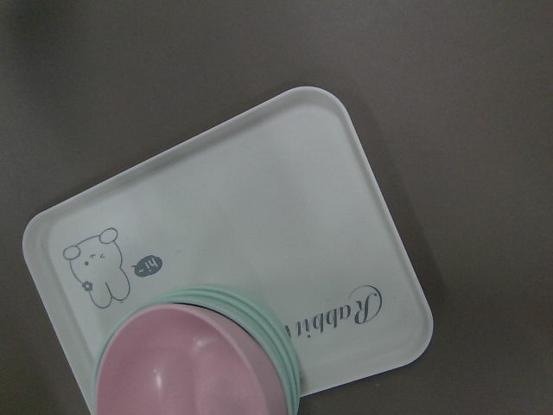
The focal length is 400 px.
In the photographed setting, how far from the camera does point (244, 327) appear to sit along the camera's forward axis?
24.1 cm

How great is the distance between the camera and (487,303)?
0.955 ft

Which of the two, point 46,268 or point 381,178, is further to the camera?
point 46,268

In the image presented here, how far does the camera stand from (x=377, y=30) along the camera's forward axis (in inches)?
11.45

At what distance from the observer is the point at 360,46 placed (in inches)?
11.58

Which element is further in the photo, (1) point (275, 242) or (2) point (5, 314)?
(2) point (5, 314)

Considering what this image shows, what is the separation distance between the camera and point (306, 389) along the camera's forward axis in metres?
0.323

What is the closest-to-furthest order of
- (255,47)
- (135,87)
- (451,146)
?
(451,146) < (255,47) < (135,87)

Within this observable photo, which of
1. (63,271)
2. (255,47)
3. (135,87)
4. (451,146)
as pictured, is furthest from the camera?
(63,271)

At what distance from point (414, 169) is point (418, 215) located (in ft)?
0.112

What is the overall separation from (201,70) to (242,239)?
0.140 m

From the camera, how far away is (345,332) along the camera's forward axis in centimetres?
31.4

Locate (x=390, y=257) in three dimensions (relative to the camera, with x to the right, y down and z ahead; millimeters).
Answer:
(86, 39, 302)

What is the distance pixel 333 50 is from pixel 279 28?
45 mm

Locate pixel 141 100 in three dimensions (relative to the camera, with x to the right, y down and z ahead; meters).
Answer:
(-0.114, -0.088, 0.334)

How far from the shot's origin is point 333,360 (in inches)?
12.49

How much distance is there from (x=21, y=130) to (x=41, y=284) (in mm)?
141

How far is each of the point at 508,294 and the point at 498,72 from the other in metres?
0.158

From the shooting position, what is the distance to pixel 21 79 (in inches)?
14.02

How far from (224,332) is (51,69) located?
0.285 meters

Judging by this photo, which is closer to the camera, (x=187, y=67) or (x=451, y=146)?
(x=451, y=146)

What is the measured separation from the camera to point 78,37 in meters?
0.341

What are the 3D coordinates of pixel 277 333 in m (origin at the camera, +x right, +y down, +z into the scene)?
(0.000, 0.084, 0.264)
